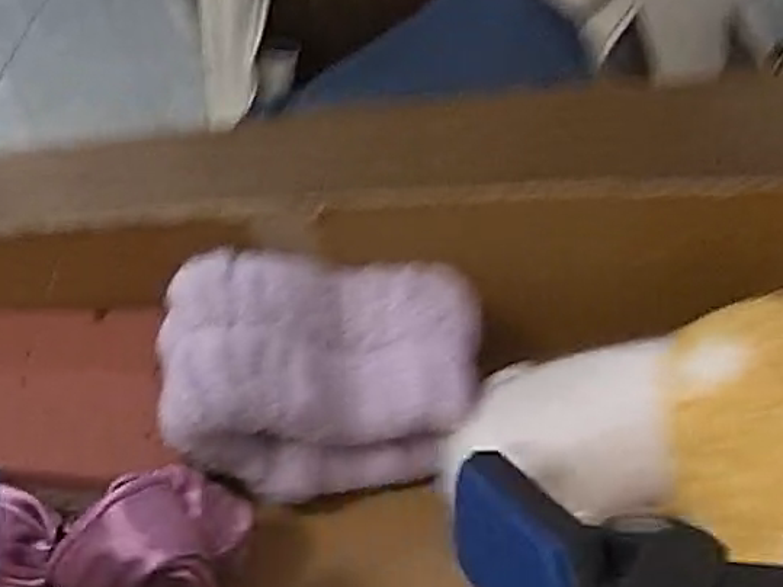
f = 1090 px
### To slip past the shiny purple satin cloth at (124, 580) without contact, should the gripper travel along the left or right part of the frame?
right

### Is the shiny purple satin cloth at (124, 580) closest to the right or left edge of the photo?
left

